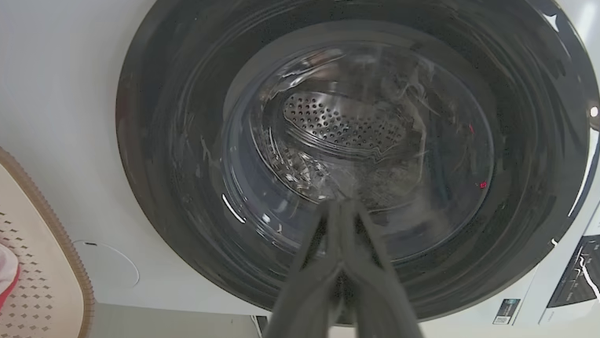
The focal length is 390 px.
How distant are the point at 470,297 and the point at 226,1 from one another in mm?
436

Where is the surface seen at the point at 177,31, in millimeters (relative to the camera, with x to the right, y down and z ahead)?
(-108, -122, 346)

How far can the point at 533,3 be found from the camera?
278mm

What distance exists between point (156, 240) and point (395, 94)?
38.2cm

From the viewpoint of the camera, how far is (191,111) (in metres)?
0.41

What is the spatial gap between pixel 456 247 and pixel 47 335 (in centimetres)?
51.0

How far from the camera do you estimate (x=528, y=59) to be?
1.003 feet

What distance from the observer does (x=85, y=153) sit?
1.562 feet

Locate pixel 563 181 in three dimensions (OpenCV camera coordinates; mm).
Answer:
(261, 13, 352)

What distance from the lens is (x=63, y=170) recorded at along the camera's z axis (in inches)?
19.67

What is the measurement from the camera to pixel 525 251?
1.345 feet

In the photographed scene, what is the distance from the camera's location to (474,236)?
0.44m

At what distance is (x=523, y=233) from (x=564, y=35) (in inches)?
8.55

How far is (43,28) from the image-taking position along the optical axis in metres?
0.38

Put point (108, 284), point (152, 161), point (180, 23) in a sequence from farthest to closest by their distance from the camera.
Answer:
1. point (108, 284)
2. point (152, 161)
3. point (180, 23)

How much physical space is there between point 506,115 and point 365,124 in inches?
5.95

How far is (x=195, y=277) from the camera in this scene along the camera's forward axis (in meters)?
0.60

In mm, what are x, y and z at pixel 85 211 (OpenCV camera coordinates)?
(-286, 56, 544)

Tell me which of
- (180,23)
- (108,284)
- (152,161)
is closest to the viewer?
(180,23)

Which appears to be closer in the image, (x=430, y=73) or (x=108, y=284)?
(x=430, y=73)

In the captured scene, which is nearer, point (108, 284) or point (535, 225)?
point (535, 225)

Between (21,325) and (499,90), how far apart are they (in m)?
0.61

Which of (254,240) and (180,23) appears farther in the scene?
(254,240)
